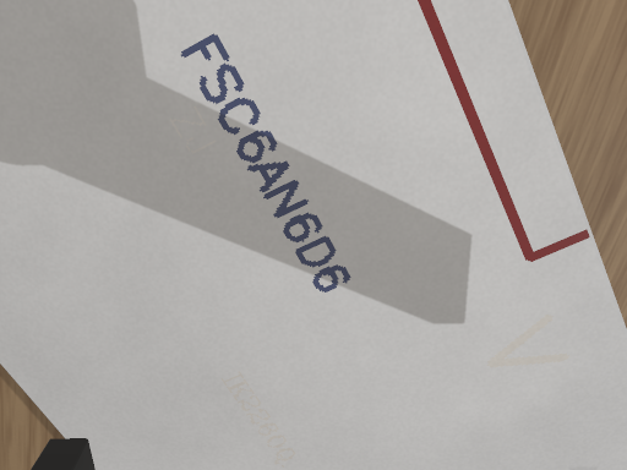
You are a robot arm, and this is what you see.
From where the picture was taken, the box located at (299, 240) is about 4.3 inches away.
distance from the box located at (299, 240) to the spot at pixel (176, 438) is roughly 2.1 inches
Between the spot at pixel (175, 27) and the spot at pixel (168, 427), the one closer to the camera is the spot at pixel (175, 27).
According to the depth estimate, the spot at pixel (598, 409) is 4.8 inches from the camera.
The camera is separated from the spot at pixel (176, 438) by 5.0 inches.
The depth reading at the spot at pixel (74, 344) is 4.7 inches.
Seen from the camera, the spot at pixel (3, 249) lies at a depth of 4.4 inches.
